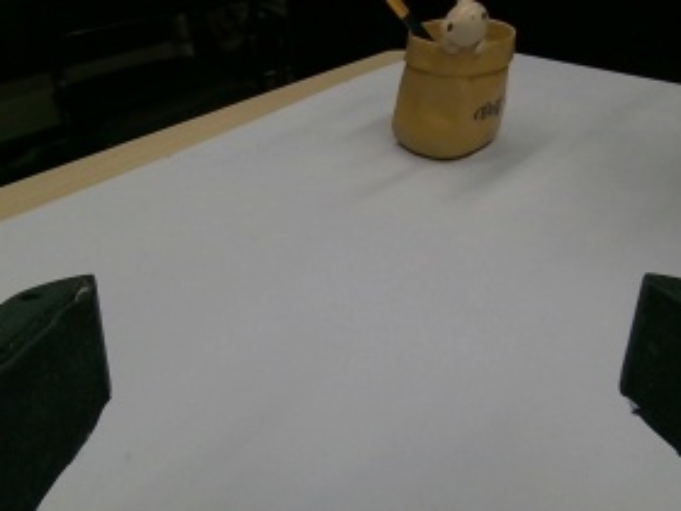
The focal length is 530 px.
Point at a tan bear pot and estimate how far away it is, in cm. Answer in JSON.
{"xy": [451, 93], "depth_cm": 35.3}
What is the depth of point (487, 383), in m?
0.225
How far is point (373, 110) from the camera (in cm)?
46.4
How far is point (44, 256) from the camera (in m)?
0.312
